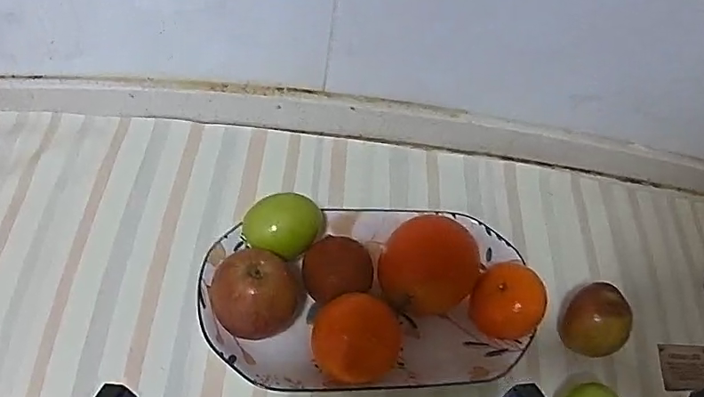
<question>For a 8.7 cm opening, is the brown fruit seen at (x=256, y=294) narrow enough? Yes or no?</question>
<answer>yes</answer>
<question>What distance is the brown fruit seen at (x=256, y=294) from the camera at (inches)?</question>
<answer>14.8 in</answer>
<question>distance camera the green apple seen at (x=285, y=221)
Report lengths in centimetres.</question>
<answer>41.6 cm</answer>
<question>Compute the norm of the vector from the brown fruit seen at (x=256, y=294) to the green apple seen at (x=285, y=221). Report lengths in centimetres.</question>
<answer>6.8 cm</answer>
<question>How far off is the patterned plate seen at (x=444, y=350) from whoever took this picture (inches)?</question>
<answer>16.8 in</answer>
